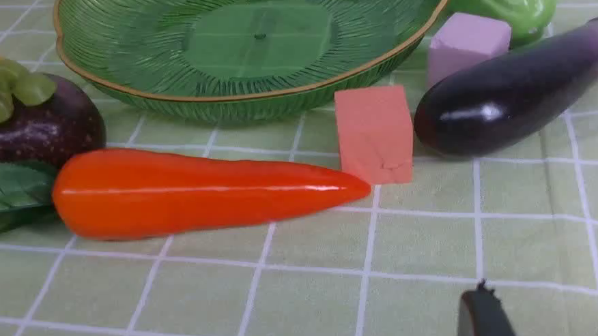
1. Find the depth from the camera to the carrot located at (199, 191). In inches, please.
11.2 inches
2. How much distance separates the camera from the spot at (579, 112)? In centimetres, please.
33.5 centimetres
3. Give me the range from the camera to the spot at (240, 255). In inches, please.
11.2 inches
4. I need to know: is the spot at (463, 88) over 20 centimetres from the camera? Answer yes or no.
yes
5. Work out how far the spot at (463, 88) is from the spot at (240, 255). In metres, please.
0.133 metres
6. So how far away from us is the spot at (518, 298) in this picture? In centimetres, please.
25.1 centimetres
